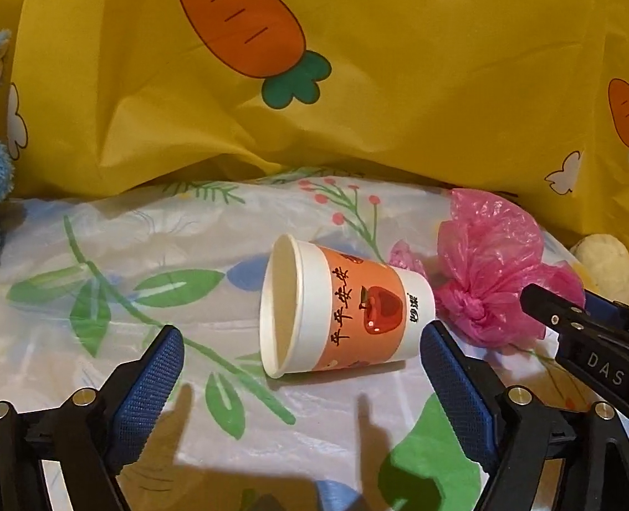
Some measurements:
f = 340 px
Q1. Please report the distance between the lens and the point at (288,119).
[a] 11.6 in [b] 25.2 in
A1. a

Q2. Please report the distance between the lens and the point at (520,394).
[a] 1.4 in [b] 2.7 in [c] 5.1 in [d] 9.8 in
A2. b

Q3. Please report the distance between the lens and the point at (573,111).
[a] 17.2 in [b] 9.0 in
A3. b

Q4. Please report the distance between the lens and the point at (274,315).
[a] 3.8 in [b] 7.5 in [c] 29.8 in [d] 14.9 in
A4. b

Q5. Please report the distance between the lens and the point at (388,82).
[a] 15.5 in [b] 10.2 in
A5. b

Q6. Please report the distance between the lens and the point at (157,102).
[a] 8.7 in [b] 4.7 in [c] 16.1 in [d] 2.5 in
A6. a

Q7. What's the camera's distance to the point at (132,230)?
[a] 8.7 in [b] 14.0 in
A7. a

